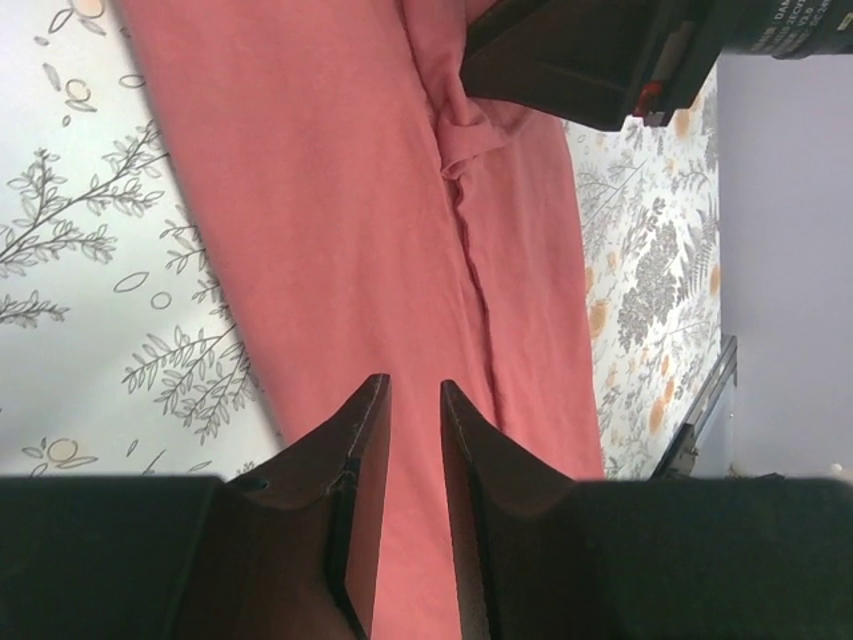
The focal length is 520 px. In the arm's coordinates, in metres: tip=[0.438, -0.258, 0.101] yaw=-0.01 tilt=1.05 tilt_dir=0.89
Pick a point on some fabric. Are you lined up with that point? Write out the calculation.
Fabric: at (392, 232)
Going straight down, the gripper lands at: (263, 352)
Gap right in the picture ≈ 0.065 m
Gap up in the picture ≈ 0.048 m
Picture right, in the arm's axes = (cos(yaw), sin(yaw)) = (cos(-0.01), sin(-0.01)) = (1.000, -0.010)
Picture up, in the arm's axes = (-sin(yaw), cos(yaw)) = (0.010, 1.000)
Move = gap right × picture right + gap up × picture up = 0.065 × (1.000, -0.010) + 0.048 × (0.010, 1.000) = (0.065, 0.047) m
New position = tip + move = (0.438, -0.258) + (0.065, 0.047) = (0.503, -0.211) m
Length of the move = √(0.065² + 0.047²) = 0.080 m
Lined up (within 0.02 m)? 0.080 ≥ 0.02, so no
